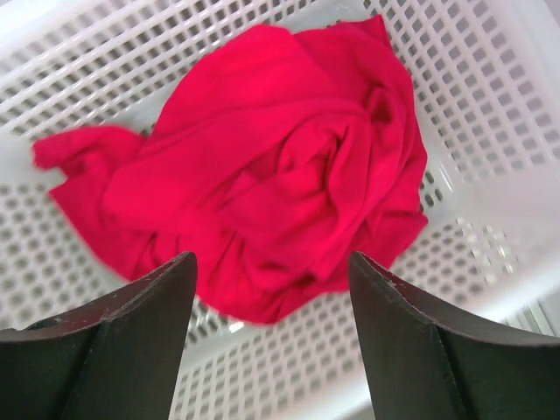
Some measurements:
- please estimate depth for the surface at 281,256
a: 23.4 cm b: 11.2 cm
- a: 23.4 cm
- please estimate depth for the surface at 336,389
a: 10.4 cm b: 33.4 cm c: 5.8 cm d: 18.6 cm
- d: 18.6 cm
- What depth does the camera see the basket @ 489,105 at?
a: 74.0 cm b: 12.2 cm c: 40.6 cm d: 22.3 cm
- d: 22.3 cm
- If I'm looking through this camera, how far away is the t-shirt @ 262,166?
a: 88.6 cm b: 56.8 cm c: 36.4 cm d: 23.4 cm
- d: 23.4 cm
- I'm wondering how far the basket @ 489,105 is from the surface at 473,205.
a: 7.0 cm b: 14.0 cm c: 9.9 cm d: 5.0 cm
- a: 7.0 cm
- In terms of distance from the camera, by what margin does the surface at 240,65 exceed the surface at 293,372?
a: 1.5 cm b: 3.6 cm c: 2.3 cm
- b: 3.6 cm
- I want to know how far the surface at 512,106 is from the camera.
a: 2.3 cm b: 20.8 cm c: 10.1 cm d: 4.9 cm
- b: 20.8 cm
